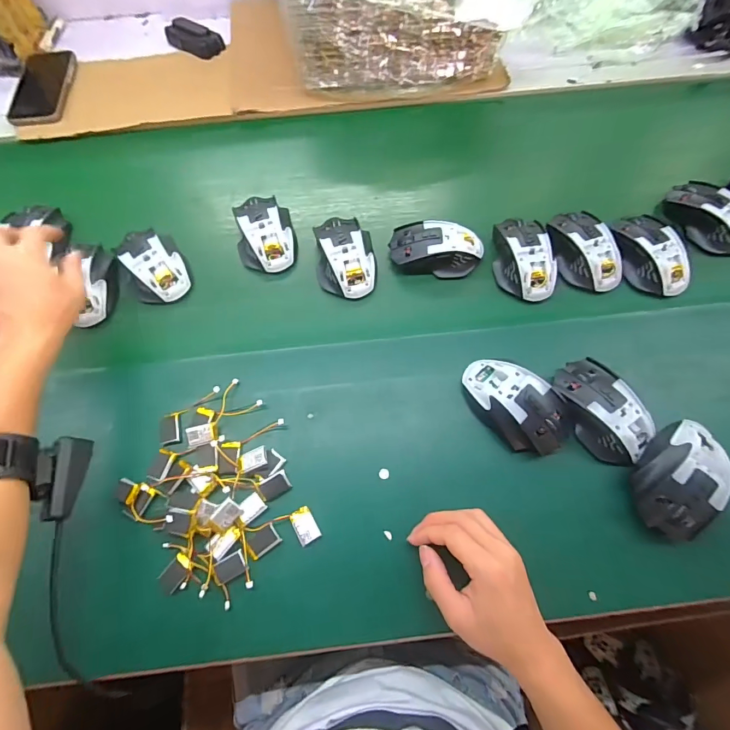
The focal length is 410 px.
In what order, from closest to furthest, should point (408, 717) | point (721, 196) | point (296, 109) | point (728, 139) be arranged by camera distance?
point (408, 717)
point (721, 196)
point (296, 109)
point (728, 139)

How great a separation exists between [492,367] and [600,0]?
2.170 feet

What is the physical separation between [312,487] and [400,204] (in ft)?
1.292

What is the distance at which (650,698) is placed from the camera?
0.871 metres

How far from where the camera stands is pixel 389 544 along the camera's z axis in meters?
0.396

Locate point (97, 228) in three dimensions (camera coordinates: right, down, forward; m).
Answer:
(-0.441, -0.226, 0.673)

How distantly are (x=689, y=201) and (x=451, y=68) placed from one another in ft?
1.280

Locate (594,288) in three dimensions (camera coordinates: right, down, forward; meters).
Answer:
(0.283, -0.095, 0.503)

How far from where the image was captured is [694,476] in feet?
1.234

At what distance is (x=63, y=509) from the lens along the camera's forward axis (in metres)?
0.349

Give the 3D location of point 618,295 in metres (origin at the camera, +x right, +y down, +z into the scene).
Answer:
(0.314, -0.086, 0.505)

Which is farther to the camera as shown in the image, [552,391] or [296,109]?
[296,109]

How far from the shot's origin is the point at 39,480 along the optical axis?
0.337m

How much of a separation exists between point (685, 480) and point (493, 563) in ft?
0.662

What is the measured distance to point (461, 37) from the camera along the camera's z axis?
589 millimetres

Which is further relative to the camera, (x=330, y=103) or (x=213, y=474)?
(x=330, y=103)

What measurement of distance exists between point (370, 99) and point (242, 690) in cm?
83.6

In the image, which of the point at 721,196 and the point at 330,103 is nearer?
the point at 721,196

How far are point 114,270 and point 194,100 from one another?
1.084 feet

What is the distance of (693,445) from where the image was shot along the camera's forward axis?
0.388 metres

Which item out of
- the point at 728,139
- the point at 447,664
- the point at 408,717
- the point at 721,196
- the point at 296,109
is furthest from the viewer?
the point at 728,139

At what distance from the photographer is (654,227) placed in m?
0.501

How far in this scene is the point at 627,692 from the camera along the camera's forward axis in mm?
876
